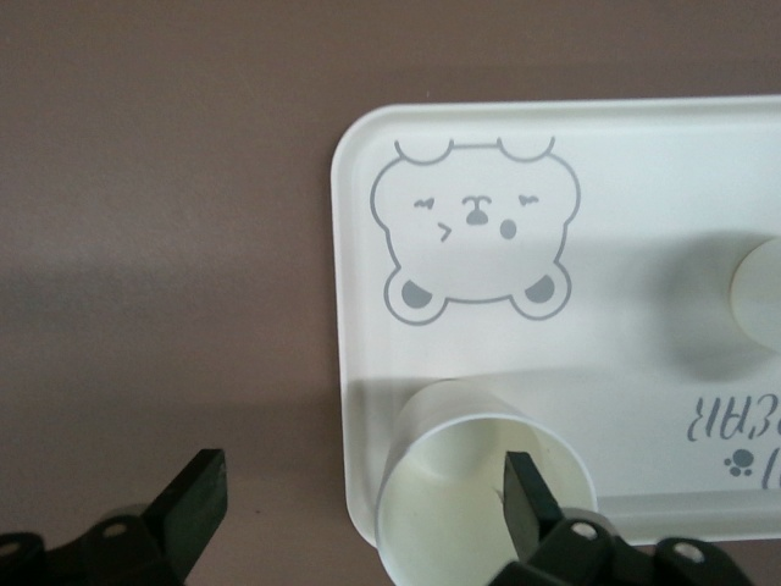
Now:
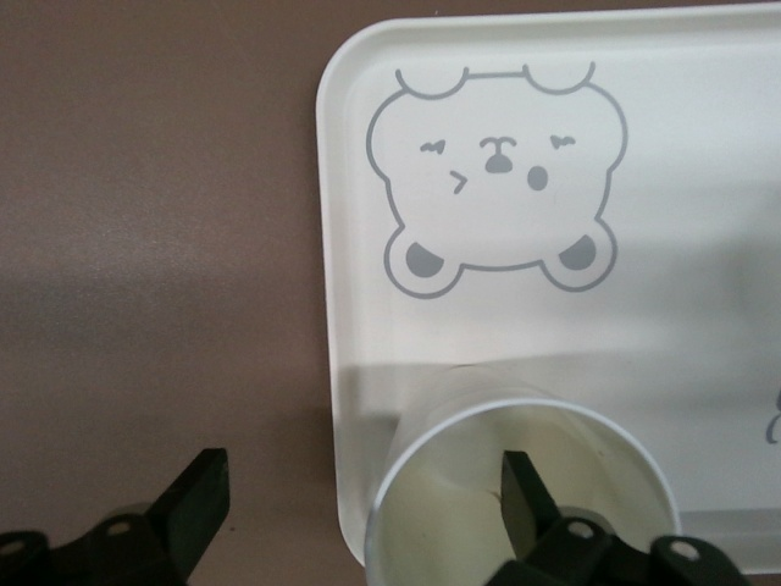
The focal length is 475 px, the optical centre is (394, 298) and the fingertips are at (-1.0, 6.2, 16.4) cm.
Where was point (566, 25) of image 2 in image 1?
[532, 110]
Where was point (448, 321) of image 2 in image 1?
[435, 343]
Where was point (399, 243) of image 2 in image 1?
[396, 281]
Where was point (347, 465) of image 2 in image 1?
[354, 462]
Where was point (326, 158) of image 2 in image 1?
[338, 213]
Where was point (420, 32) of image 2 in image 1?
[415, 114]
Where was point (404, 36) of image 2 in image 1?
[403, 117]
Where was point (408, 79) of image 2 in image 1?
[404, 149]
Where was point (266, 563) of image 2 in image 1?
[286, 540]
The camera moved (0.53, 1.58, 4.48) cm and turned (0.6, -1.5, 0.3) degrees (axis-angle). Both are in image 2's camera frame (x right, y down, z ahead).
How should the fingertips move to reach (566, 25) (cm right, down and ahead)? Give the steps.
Match in image 1: (532, 110)
Lens distortion: small
Without the rotation = (532, 110) rotated by (-0.6, 1.5, -0.3) degrees = (544, 114)
Disparity in y = 114 - 25 = 89 px
Pixels from centre = 114 - 298 = -184 px
Depth = (focal length * move down - pixels from centre * move ahead) / disparity = (475 * 1.58 - (-184) * 4.48) / 89 = (750.5 - (-824.32)) / 89 = 1574.82 / 89 = 17.7 cm
Right of the camera ~ 6.5 cm
Down from the camera ~ -10.4 cm
Offset = (right, down, depth) - fingertips = (6.5, -10.4, 17.7) - (-1.0, 6.2, 16.4) = (7.5, -16.6, 1.3) cm
Would the fingertips close on that exact spot? no
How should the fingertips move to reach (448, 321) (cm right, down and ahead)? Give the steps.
Match in image 1: (435, 343)
Lens distortion: small
Without the rotation = (435, 343) rotated by (-0.6, 1.5, -0.3) degrees = (448, 348)
Disparity in y = 348 - 321 = 27 px
Pixels from centre = 348 - 298 = 50 px
Depth = (focal length * move down - pixels from centre * move ahead) / disparity = (475 * 1.58 - 50 * 4.48) / 27 = (750.5 - 224) / 27 = 526.5 / 27 = 19.5 cm
Right of the camera = (x - centre x) * depth / focal length = (448 - 394) * 19.5 / 475 = 2.2 cm
Down from the camera = (y - centre y) * depth / focal length = (321 - 298) * 19.5 / 475 = 0.9 cm
Offset = (right, down, depth) - fingertips = (2.2, 0.9, 19.5) - (-1.0, 6.2, 16.4) = (3.2, -5.3, 3.1) cm
Would the fingertips close on that exact spot? no
